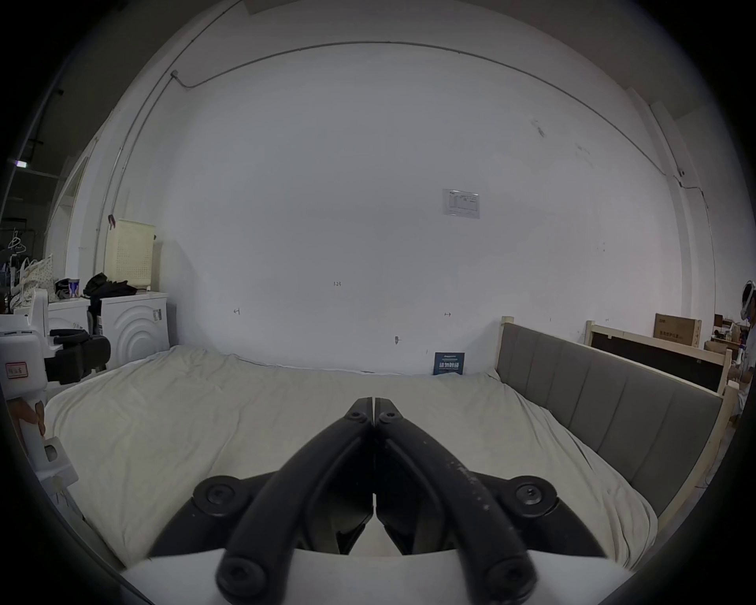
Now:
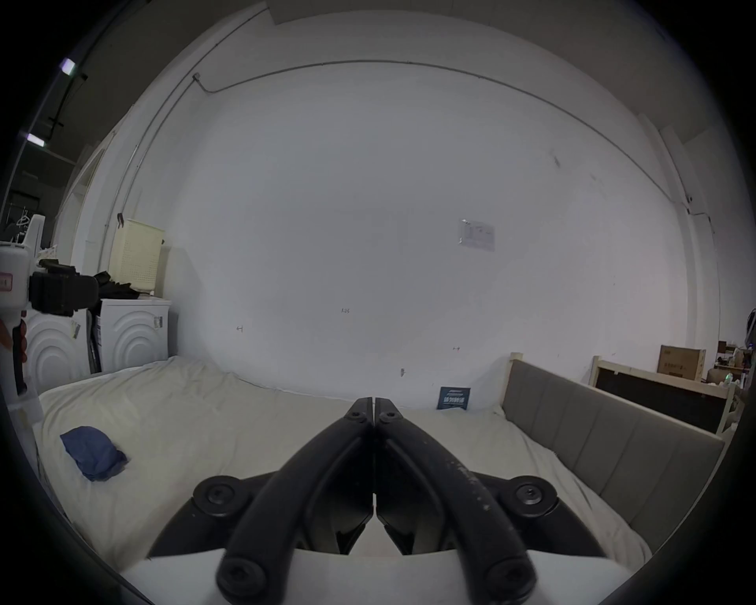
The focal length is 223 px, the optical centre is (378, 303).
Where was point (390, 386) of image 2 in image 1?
[384, 354]
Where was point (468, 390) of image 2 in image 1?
[462, 355]
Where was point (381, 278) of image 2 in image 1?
[370, 250]
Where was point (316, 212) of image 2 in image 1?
[303, 192]
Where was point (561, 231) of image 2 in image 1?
[547, 198]
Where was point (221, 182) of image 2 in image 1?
[208, 173]
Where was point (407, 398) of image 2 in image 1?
[403, 365]
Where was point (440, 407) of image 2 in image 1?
[435, 372]
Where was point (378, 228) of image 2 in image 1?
[364, 202]
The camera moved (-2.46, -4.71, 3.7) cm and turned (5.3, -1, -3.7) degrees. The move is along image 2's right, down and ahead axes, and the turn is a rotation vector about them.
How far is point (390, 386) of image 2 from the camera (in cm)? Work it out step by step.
In image 1: (384, 354)
Lens distortion: small
Without the rotation = (384, 354) rotated by (-5.3, 1, 3.7) degrees = (384, 377)
Disparity in y = 377 - 386 = -9 px, too small to triangulate
Estimated depth ≈ 114.4 cm
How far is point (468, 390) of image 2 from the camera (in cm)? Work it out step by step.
In image 1: (462, 355)
Lens distortion: too large to triangulate
Estimated depth ≈ 113.0 cm
